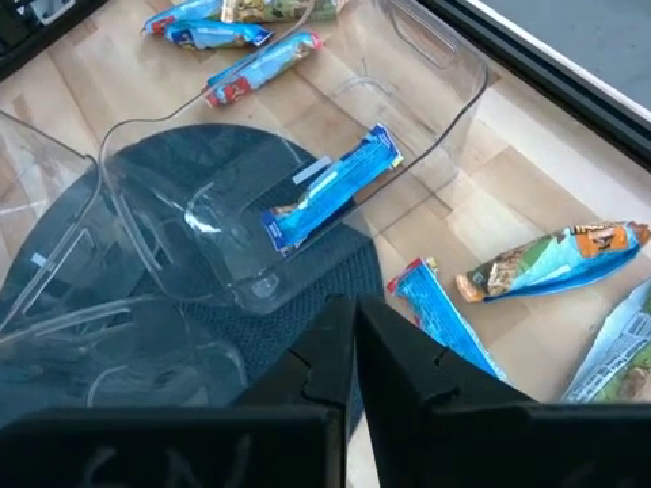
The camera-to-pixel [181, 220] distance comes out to 41 centimetres.
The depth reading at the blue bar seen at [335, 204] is 36 centimetres.
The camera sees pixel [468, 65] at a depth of 40 centimetres.
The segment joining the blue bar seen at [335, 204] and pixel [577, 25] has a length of 142 centimetres.
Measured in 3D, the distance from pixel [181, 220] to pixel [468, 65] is 30 centimetres.
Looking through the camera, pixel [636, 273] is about 31 centimetres away.
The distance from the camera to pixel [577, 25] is 136 centimetres.
